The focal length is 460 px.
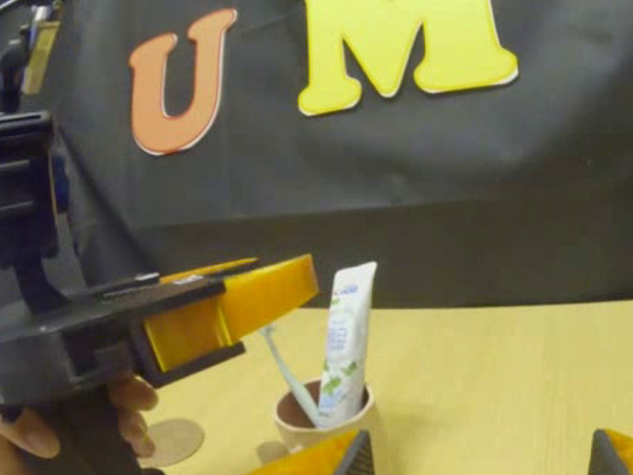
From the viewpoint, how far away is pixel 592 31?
1.560 ft

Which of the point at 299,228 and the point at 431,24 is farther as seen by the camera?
the point at 299,228

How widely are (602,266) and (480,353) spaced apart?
22.3cm

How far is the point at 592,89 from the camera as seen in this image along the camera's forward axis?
48.8cm

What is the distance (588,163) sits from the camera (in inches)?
20.10

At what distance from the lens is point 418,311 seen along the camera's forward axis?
0.67 m

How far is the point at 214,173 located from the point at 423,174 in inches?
15.89

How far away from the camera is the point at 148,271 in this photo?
0.96 meters

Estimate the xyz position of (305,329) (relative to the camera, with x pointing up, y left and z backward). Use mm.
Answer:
(-156, 21, -701)

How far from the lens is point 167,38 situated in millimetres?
891

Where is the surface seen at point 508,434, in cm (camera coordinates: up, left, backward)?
(-18.8, -15.2, -33.1)

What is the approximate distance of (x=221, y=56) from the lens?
0.82m

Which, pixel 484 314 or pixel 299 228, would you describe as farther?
pixel 299 228

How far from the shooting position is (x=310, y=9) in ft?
2.28

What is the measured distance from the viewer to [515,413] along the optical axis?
35.7 cm

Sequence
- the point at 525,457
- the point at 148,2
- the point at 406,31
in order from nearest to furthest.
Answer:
the point at 525,457 → the point at 406,31 → the point at 148,2

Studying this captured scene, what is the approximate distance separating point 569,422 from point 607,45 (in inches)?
20.51

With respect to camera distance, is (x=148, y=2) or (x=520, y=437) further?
(x=148, y=2)

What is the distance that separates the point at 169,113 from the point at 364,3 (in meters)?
0.46

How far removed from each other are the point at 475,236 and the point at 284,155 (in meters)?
0.35

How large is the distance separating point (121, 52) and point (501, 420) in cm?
107.7

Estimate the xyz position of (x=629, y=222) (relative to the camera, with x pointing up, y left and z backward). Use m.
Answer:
(0.031, -0.396, -0.497)

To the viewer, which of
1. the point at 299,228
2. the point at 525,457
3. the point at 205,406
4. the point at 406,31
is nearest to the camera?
the point at 525,457
